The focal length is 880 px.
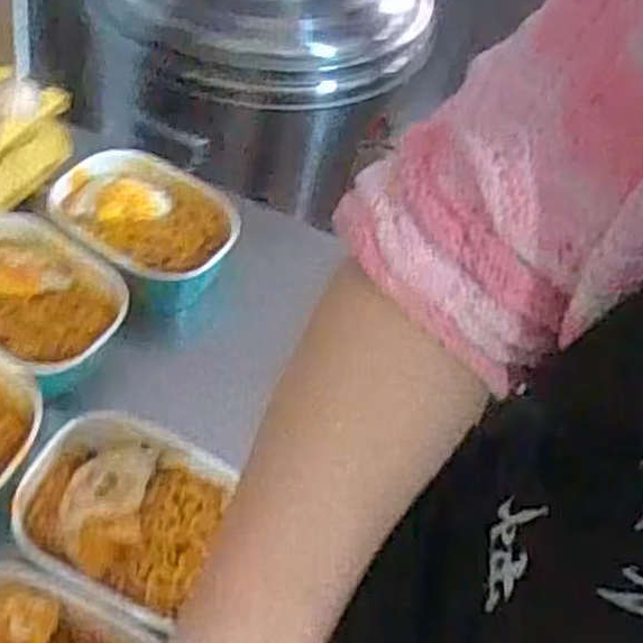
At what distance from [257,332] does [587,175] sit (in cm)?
38.9

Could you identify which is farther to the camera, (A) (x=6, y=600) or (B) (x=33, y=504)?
(B) (x=33, y=504)

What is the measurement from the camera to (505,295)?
32.9 cm

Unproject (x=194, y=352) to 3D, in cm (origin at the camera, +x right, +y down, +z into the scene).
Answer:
(-9.2, 2.3, 64.0)

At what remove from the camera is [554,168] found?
0.293 meters

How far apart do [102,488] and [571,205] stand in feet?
1.034

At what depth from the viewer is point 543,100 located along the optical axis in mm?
294

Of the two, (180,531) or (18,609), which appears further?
(180,531)

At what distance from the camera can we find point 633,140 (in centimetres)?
26.9

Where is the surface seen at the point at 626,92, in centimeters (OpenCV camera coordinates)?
(8.8, -6.7, 26.5)

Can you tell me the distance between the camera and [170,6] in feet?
2.911

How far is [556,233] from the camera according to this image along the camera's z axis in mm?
304

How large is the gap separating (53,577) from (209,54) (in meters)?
0.586

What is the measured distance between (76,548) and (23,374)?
0.116 m

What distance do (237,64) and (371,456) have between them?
0.628 metres

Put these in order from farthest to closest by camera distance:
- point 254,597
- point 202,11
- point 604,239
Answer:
point 202,11, point 254,597, point 604,239

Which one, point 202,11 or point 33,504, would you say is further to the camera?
point 202,11

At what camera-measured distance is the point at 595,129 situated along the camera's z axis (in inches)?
10.97

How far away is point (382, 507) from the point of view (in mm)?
350

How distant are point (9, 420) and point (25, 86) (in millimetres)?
248

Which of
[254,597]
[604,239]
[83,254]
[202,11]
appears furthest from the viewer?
[202,11]

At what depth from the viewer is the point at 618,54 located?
0.869 ft

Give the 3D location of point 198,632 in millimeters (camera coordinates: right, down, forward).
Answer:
(-44, 107, 318)
